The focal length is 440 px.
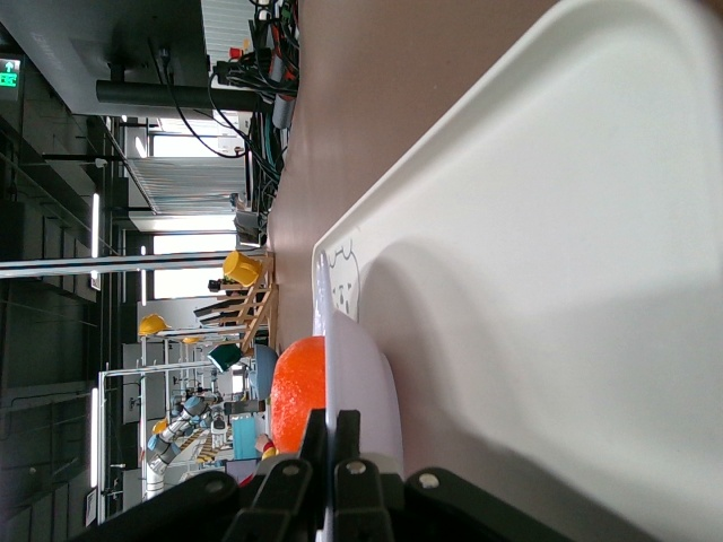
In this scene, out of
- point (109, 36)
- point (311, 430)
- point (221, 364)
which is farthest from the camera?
point (221, 364)

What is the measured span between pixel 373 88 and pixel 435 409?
19.4cm

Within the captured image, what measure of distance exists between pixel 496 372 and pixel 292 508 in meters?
0.078

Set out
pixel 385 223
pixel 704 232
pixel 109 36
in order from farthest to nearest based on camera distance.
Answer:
pixel 109 36 → pixel 385 223 → pixel 704 232

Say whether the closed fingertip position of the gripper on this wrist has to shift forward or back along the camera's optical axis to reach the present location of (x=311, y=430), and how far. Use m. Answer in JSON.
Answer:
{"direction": "back", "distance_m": 0.022}

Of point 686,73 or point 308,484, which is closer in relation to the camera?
point 686,73

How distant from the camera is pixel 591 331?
0.333 feet

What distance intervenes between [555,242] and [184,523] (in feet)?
0.363

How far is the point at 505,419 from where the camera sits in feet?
0.452

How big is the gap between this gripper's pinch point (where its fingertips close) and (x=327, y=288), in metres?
0.081

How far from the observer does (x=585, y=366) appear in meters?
0.104

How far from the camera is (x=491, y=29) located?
143 millimetres

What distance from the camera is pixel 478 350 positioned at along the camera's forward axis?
5.99 inches

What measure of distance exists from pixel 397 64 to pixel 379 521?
0.213 metres

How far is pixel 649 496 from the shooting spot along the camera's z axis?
88mm

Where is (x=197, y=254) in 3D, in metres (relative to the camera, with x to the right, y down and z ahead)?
(-0.524, -0.057, 1.370)

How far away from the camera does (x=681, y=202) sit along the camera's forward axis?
0.257ft

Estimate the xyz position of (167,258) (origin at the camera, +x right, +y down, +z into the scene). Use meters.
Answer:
(-0.607, -0.046, 1.346)

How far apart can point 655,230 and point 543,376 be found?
51 millimetres

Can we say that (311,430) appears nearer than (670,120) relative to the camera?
No

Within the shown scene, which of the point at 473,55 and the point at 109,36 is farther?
the point at 109,36

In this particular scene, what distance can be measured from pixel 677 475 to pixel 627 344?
0.084 ft

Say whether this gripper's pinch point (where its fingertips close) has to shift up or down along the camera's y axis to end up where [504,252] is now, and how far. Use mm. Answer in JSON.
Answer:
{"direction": "up", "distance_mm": 66}

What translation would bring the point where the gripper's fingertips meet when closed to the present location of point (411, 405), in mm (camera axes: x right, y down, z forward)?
(34, 6, 51)

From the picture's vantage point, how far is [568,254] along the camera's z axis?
10.8 centimetres

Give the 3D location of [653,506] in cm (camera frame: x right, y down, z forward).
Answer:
(5.8, 4.7, 8.7)

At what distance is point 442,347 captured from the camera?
0.180 m
